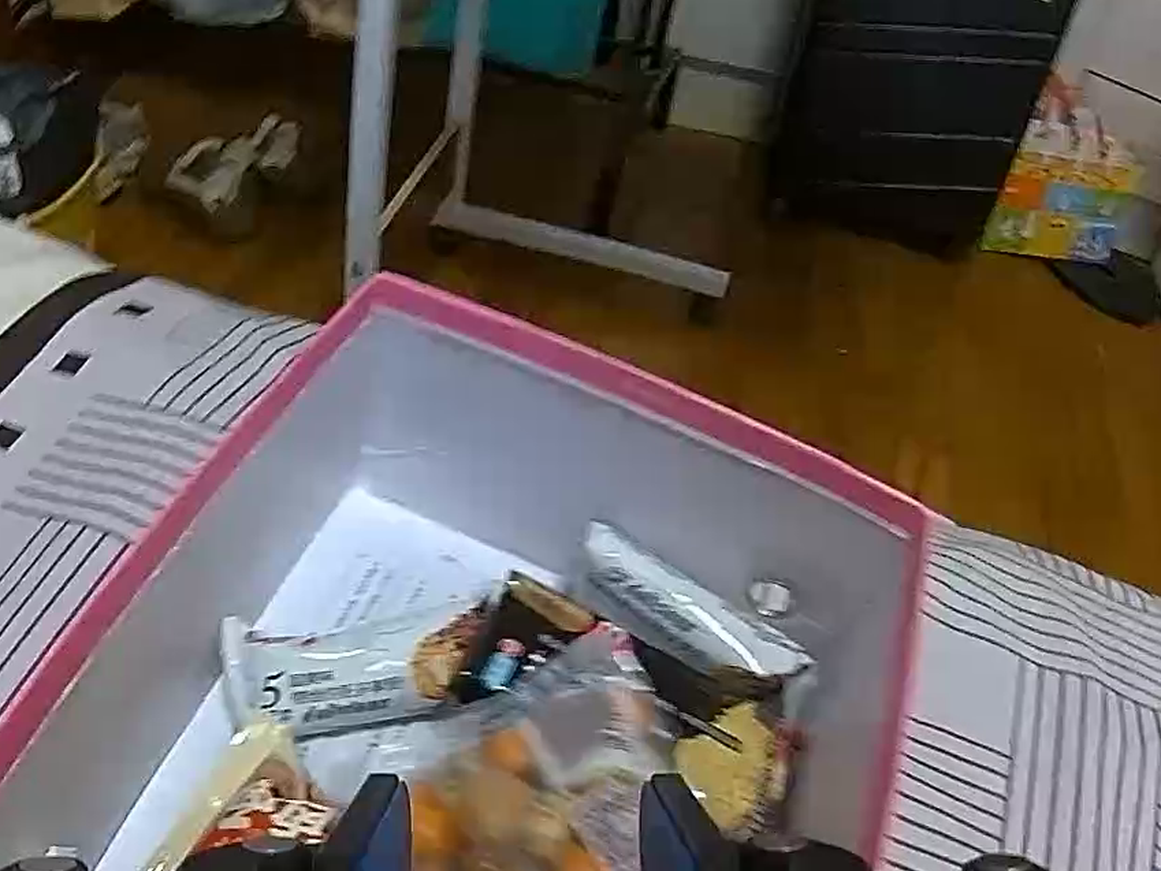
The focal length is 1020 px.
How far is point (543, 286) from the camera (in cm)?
125.7
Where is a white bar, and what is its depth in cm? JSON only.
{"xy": [490, 224], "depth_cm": 123.7}
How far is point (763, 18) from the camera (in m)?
1.400
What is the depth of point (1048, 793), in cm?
37.4
